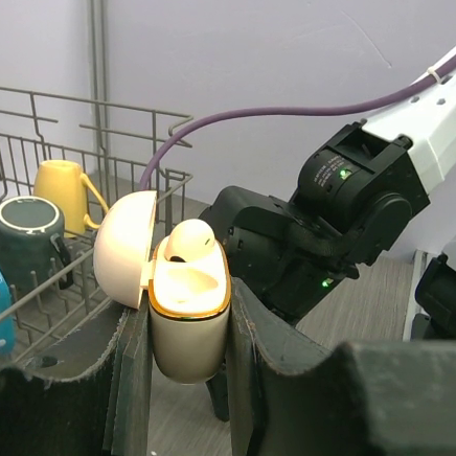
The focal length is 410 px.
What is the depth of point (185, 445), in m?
0.387
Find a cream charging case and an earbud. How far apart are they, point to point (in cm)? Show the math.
Cream charging case: pixel (189, 293), depth ≈ 10.7 cm
Earbud: pixel (191, 241), depth ≈ 11.7 cm
Difference in the image plane ≈ 1.4 cm
Depth difference = 11.7 - 10.7 = 1.0 cm
Distance = sqrt(difference in the image plane^2 + depth difference^2) = sqrt(1.4^2 + 1.0^2) = 1.7 cm
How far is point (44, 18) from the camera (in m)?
0.768
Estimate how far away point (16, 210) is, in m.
0.493
